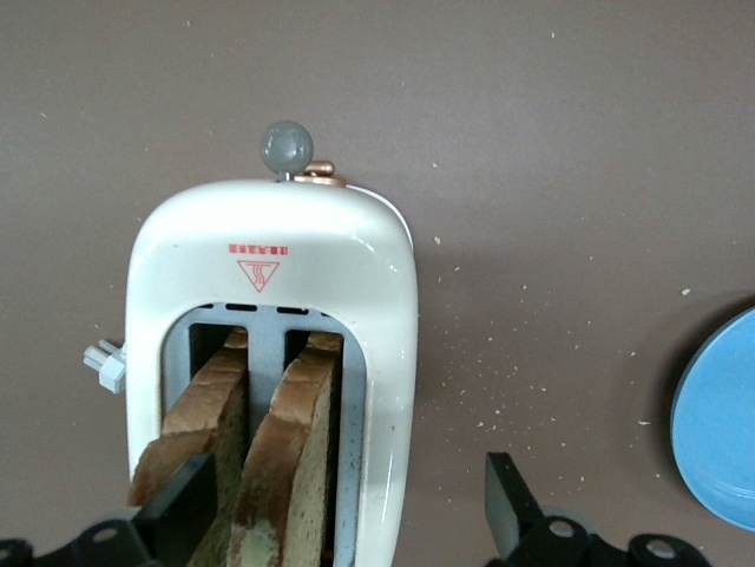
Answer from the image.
Distance of the bread slice at <278, 528> from the gripper fingertips (millimeters)?

Around 35 millimeters

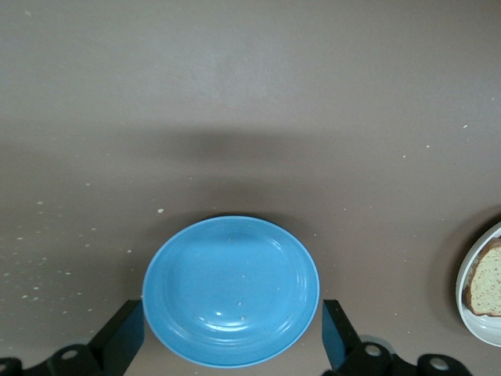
Distance of the blue plate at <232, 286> from the gripper fingertips (millimeters)?

Around 203 millimeters

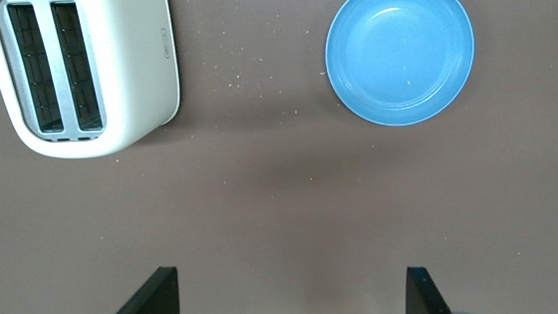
Distance of the toaster from the gripper fingertips (millimeters)?

Around 369 millimeters

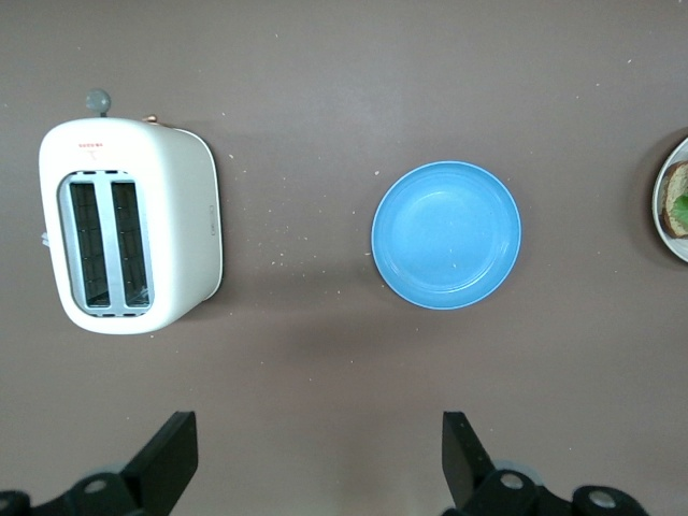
Distance of the blue plate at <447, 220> from the gripper fingertips (millimeters)?

Around 443 millimeters

